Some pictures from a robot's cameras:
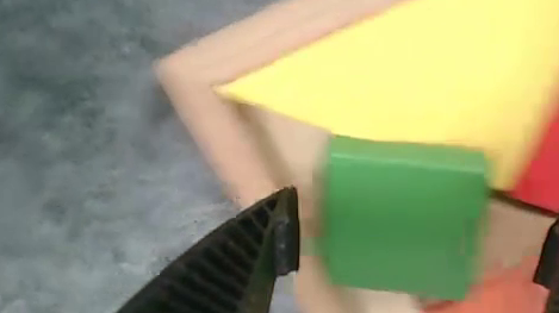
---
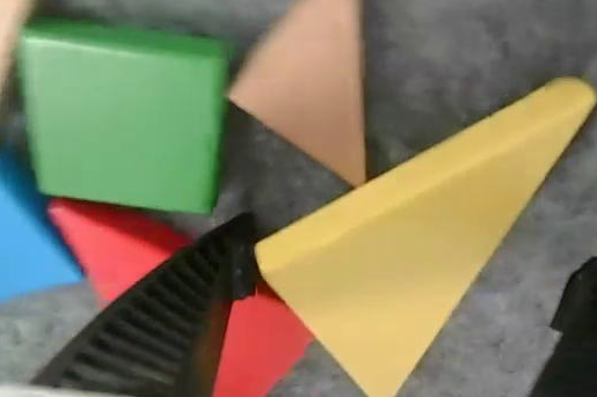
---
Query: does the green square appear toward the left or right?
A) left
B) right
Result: A
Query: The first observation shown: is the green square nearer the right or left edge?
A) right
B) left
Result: A
